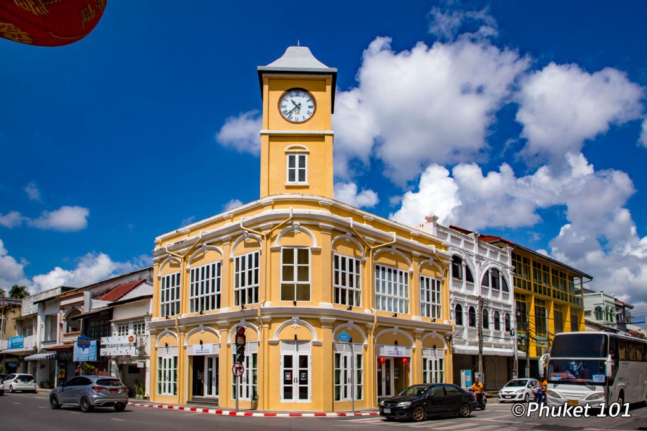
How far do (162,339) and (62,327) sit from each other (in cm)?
2015

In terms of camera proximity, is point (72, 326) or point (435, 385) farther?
point (72, 326)

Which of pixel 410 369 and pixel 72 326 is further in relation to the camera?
pixel 72 326

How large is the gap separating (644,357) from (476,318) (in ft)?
46.6

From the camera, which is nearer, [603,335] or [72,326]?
[603,335]

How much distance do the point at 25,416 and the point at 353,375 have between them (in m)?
13.6

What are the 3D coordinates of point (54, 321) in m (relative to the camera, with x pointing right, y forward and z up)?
(-23.74, 50.75, -9.40)

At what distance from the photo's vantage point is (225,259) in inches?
1156

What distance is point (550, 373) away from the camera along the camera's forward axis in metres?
23.7

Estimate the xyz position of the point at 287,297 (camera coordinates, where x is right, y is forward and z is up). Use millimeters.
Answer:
(-1655, 26641, -3792)

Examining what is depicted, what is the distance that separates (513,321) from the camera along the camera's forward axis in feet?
148

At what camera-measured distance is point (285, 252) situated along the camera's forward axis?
26891 millimetres

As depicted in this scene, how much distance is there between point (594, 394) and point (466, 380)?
51.8 feet

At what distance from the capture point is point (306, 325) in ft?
85.6

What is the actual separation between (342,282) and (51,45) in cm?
2525

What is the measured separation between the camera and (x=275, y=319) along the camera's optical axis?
26172 millimetres

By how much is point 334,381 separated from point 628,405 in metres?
12.8

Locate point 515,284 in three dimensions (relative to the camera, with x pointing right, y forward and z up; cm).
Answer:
(1582, 4725, -569)

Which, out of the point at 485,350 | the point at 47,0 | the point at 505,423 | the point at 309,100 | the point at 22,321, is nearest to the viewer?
the point at 47,0

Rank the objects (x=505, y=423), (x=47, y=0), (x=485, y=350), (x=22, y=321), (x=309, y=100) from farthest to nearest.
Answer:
(x=22, y=321), (x=485, y=350), (x=309, y=100), (x=505, y=423), (x=47, y=0)

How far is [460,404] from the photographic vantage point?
22.9 meters

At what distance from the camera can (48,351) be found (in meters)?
49.4

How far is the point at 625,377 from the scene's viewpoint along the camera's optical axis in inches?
955
